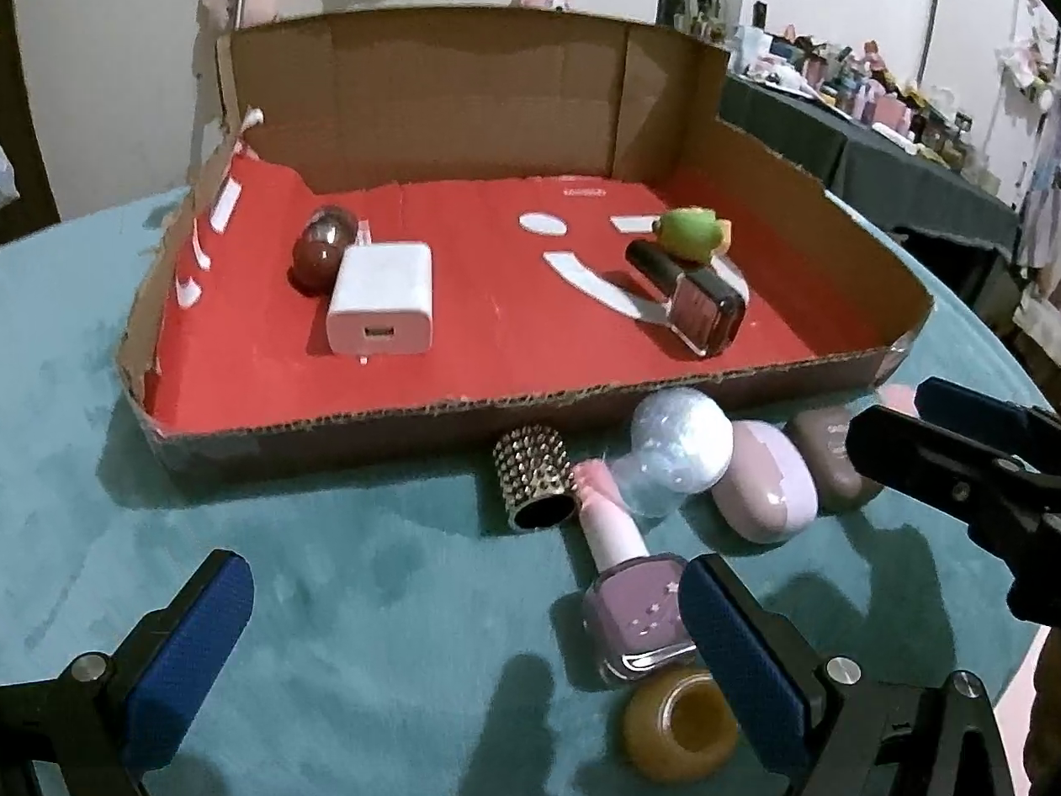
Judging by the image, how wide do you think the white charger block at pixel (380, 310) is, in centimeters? 4.4 centimeters.
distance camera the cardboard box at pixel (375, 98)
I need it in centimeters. 31.1 centimeters.
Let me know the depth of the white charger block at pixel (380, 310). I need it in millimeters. 213 millimeters.
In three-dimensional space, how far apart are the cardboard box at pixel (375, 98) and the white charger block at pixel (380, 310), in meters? 0.202 meters.
